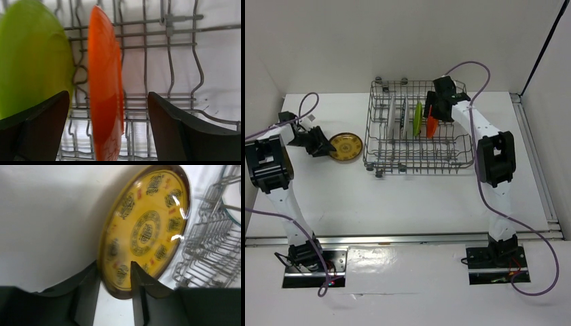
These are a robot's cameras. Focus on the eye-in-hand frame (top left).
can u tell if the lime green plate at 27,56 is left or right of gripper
left

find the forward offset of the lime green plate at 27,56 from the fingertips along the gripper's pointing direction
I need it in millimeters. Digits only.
7

